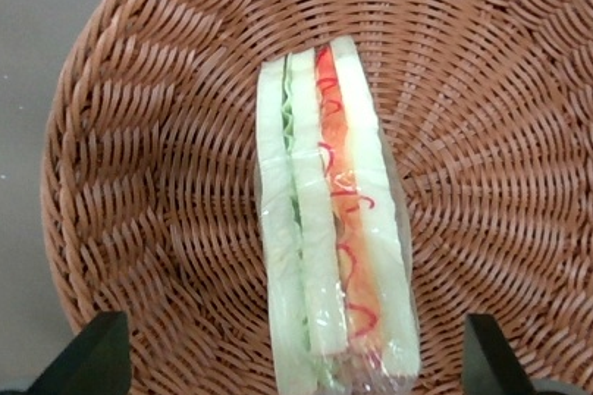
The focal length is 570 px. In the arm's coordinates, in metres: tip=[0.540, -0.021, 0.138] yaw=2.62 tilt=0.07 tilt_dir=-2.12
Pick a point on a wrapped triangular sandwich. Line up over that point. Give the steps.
Wrapped triangular sandwich: at (332, 237)
Spot straight below the gripper: (305, 289)
Offset right in the picture ≈ 0.009 m
Offset up in the picture ≈ 0.014 m
Picture right, in the arm's axes = (cos(yaw), sin(yaw)) = (cos(2.62), sin(2.62)) = (-0.867, 0.498)
Picture up, in the arm's axes = (-sin(yaw), cos(yaw)) = (-0.498, -0.867)
Move = offset right × picture right + offset up × picture up = 0.009 × (-0.867, 0.498) + 0.014 × (-0.498, -0.867) = (-0.015, -0.008) m
Target = tip + move = (0.540, -0.021) + (-0.015, -0.008) = (0.525, -0.029) m
Distance to move = √((-0.015)² + (-0.008)²) = 0.017 m
Lined up before moving (within 0.02 m)? 0.017 < 0.02, so yes
